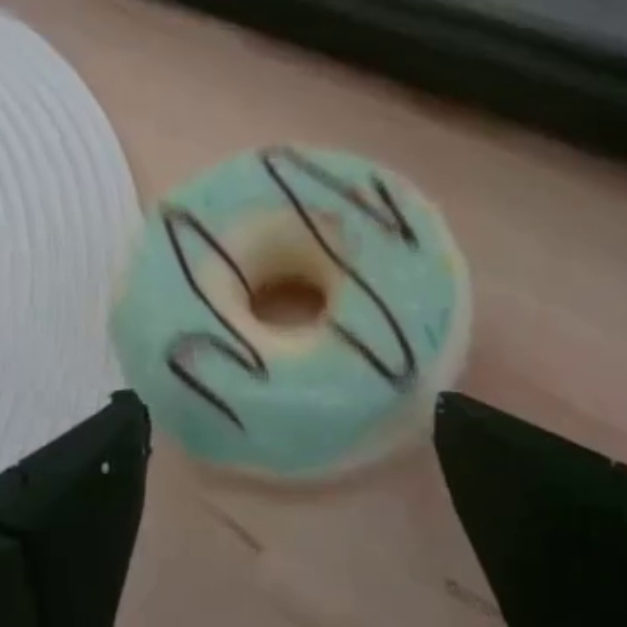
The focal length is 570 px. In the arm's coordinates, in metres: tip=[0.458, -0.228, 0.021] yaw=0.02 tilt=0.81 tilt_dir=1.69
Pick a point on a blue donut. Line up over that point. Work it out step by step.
Blue donut: pixel (270, 397)
Spot straight below the gripper: (298, 416)
Gap right in the image ≈ -0.005 m
Gap up in the image ≈ 0.004 m
Image right, in the arm's axes = (cos(yaw), sin(yaw)) = (cos(0.02), sin(0.02)) = (1.000, 0.020)
Image up, in the arm's axes = (-sin(yaw), cos(yaw)) = (-0.020, 1.000)
Move = gap right × image right + gap up × image up = -0.005 × (1.000, 0.020) + 0.004 × (-0.020, 1.000) = (-0.005, 0.004) m
Goal = tip + move = (0.458, -0.228) + (-0.005, 0.004) = (0.453, -0.224) m
Length of the move = √((-0.005)² + 0.004²) = 0.006 m
Lined up before moving (within 0.02 m)? 0.006 < 0.02, so yes
